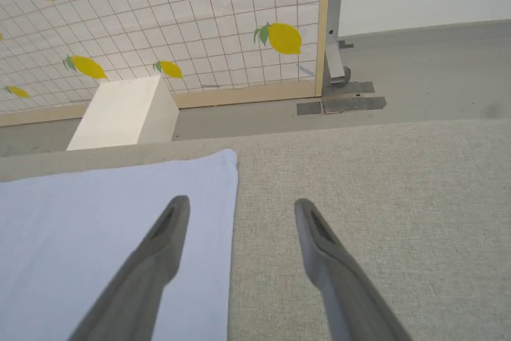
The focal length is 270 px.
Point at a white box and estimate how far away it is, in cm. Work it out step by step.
Pixel: (123, 113)
Edge pixels: (83, 115), (177, 107)
Span in the image = sqrt((177 - 83)^2 + (115 - 107)^2) = 94 px
Real span: about 28.9 cm
Distance from the camera = focal length * real span / span in the image = 270 * 28.9 / 94 = 83.0 cm
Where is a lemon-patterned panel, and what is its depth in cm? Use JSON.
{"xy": [128, 28], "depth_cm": 70.1}
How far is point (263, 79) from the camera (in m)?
0.808
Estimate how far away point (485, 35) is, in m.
0.792
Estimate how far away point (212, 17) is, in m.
0.661
